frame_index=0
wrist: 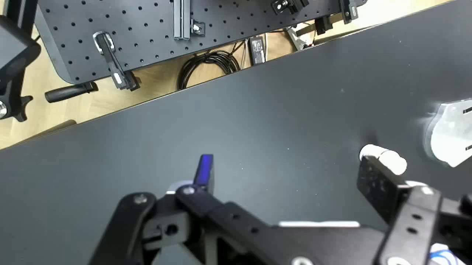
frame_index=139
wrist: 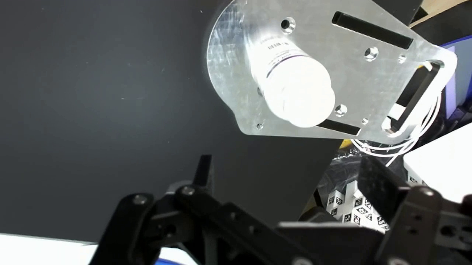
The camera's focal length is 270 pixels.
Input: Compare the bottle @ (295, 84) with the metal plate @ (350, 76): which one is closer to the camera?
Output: The bottle
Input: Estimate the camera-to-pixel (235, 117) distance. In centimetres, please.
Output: ~31.6 cm
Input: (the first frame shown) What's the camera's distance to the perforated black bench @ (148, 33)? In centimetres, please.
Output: ~54.0 cm
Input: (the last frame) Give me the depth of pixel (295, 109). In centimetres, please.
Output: ~19.3 cm
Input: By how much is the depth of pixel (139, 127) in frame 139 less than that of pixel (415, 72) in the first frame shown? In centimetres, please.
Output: 37.3 cm
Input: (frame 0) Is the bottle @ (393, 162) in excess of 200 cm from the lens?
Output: No
